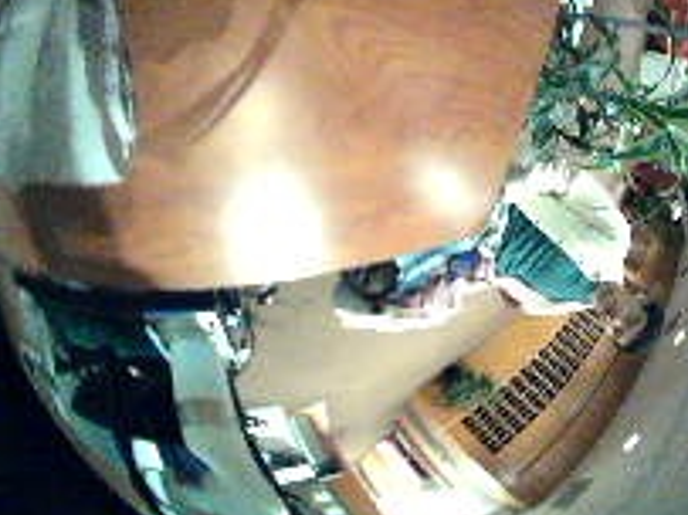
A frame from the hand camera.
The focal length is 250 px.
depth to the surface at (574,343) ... 389 cm
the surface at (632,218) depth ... 336 cm
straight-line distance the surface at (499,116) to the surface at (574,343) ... 587 cm
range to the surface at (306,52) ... 17 cm
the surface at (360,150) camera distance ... 25 cm
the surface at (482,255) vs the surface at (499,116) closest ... the surface at (499,116)
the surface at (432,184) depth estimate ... 32 cm
